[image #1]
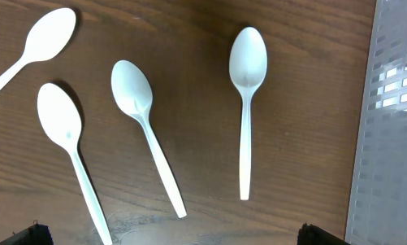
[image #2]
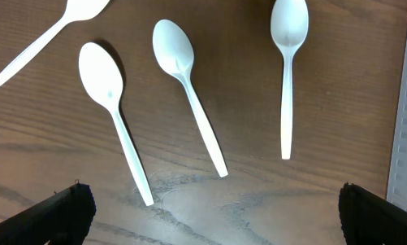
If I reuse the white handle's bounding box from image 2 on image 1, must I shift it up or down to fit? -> down
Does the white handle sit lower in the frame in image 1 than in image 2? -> yes
